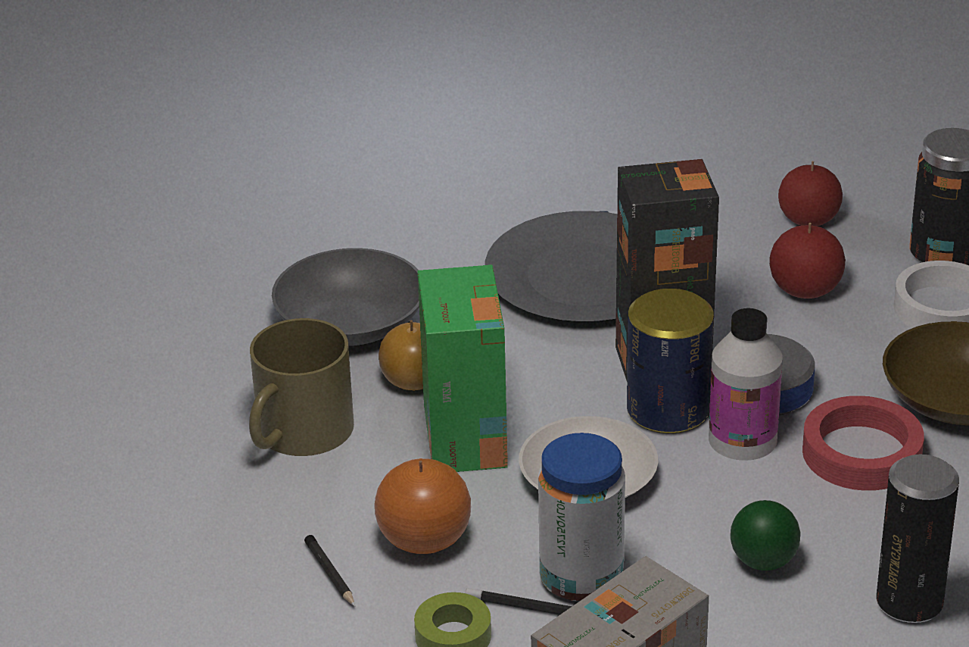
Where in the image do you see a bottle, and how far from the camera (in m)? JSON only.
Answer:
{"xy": [745, 389], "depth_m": 1.877}

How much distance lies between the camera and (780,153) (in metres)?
2.344

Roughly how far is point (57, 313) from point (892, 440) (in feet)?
2.626

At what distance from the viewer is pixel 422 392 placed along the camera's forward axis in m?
2.013

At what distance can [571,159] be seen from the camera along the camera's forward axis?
234.4 cm

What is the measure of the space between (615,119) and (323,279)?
0.443 metres

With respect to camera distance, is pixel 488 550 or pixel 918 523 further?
pixel 488 550

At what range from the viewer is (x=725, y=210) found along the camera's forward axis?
2255 mm

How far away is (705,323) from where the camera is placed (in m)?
1.903

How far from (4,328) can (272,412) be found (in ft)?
1.118

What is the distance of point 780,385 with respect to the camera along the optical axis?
6.229 ft

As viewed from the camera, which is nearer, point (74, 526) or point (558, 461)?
point (558, 461)

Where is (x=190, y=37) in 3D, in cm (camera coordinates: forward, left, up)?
(259.3, 34.5, 33.5)

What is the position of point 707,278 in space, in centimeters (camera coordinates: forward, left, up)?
(195.1, -19.7, 4.0)

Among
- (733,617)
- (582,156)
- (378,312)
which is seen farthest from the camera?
(582,156)

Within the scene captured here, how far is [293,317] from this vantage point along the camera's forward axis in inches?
82.37

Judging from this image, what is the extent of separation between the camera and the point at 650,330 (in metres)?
1.896

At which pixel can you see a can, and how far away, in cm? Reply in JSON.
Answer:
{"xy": [917, 538], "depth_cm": 169.3}

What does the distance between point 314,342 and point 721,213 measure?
499 millimetres
